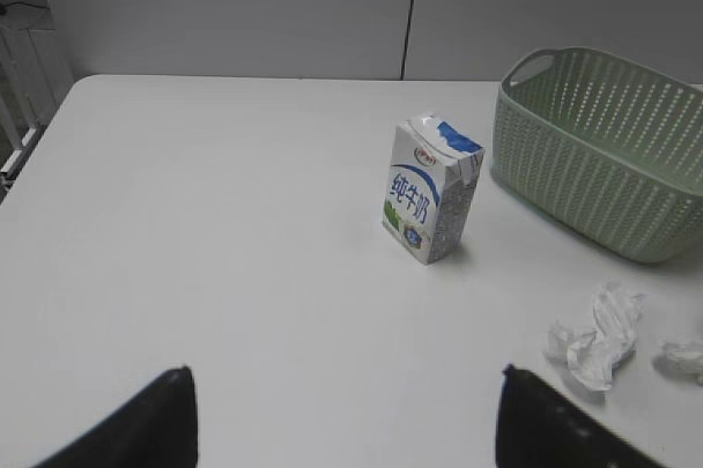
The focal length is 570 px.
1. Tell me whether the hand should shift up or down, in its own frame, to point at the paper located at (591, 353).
Down
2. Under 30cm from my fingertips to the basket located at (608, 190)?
No
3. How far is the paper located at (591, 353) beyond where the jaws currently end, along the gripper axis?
~271mm
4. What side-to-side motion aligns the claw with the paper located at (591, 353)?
Right by 184mm
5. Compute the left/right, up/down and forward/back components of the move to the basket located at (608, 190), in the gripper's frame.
Right by 215mm, down by 35mm, forward by 353mm
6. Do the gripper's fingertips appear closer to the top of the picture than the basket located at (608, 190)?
No
